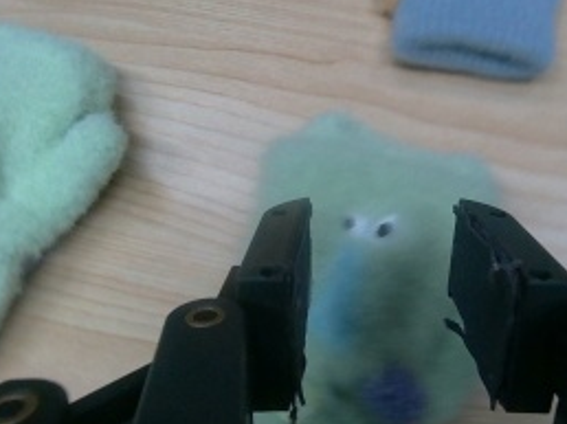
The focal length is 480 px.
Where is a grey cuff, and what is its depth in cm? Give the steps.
Location: (480, 7)
Edges: (392, 18), (557, 18)
Size in pixels = 557 - 392 = 165 px
Real size: about 6.0 cm
Distance from the camera = focal length * real size / size in pixels = 480 * 6.0 / 165 = 17.5 cm
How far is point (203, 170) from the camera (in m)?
0.17
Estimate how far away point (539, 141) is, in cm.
16.7
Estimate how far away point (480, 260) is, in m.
0.09
